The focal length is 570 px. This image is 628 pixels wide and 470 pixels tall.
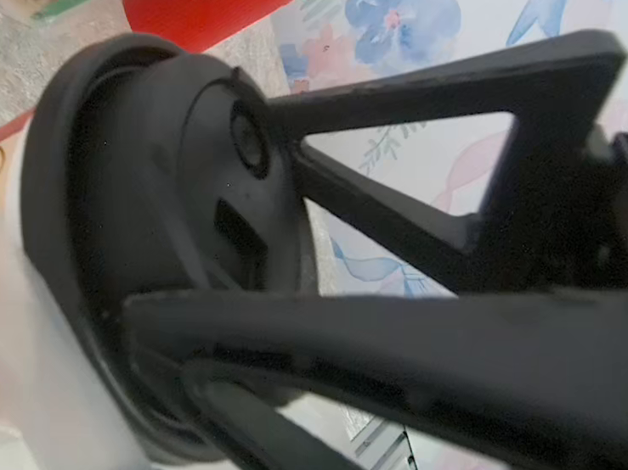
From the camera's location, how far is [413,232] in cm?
14.8

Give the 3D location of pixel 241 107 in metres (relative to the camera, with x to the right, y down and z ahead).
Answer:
(-0.018, -0.028, 0.134)

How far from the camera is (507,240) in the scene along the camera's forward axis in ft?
0.459

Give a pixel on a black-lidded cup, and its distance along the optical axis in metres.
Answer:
(119,198), 0.101 metres

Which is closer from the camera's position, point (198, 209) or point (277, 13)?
point (198, 209)

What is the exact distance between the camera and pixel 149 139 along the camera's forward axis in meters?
0.105

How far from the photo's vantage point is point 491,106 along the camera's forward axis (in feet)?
0.415

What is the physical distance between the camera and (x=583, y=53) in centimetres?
11.9

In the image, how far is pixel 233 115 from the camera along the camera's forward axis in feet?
0.424

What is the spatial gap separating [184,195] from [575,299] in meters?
0.062

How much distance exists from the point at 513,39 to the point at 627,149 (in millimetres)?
659

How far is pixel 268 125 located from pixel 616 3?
2.167 ft

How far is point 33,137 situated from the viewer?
9.7cm

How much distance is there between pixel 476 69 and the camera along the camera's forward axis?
0.126m

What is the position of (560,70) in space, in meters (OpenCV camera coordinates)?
(0.042, -0.029, 0.119)

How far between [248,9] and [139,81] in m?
0.423

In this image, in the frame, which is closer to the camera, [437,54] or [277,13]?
[437,54]
